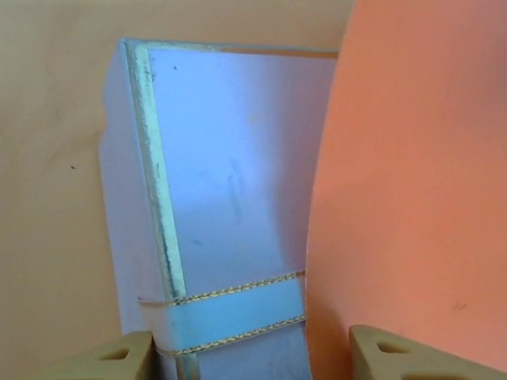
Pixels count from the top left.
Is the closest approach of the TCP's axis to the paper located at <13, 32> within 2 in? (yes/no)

No

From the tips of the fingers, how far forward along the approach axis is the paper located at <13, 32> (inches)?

It's 3.1 in.

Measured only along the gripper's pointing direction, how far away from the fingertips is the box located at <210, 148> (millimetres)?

Roughly 7 mm.

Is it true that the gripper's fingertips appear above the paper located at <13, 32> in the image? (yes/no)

No.

